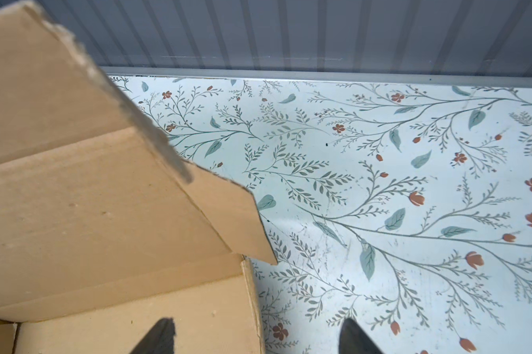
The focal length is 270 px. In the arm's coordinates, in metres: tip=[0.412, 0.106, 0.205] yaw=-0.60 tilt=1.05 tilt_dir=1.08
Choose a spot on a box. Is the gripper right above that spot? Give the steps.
Box: pixel (60, 229)
Going straight down, the gripper lands at: (288, 351)
Offset right in the image ≈ -0.127 m
Offset up in the image ≈ 0.058 m
Image right, in the arm's axes = (cos(yaw), sin(yaw)) = (cos(-0.60), sin(-0.60)) = (0.825, -0.565)
Image up, in the arm's axes = (-sin(yaw), cos(yaw)) = (0.565, 0.825)
Move = offset right * image right + offset up * image up = -0.127 * (0.825, -0.565) + 0.058 * (0.565, 0.825) = (-0.072, 0.120) m
Target = tip + move = (0.412, 0.106) + (-0.072, 0.120) = (0.340, 0.226) m
Distance to move = sqrt((-0.072)^2 + 0.120^2) = 0.140 m
Lined up (within 0.02 m)? 0.140 >= 0.02, so no
